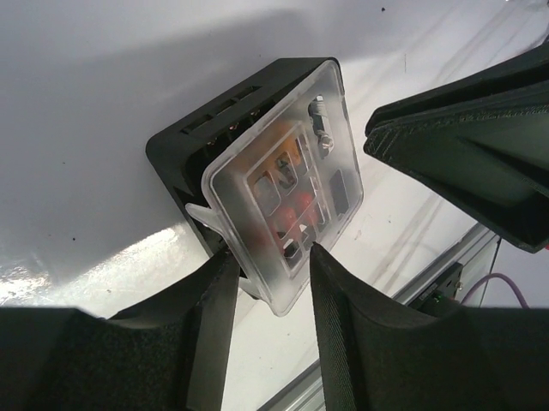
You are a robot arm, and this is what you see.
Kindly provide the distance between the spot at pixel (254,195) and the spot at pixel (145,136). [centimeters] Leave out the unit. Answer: 5.1
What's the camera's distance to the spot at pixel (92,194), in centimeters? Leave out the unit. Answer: 12.8
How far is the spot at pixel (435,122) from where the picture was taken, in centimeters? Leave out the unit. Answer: 12.8
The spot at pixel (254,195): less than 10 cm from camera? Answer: No.
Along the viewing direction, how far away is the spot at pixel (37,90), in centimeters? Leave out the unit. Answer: 10.7
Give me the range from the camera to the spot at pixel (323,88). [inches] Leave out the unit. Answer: 5.6
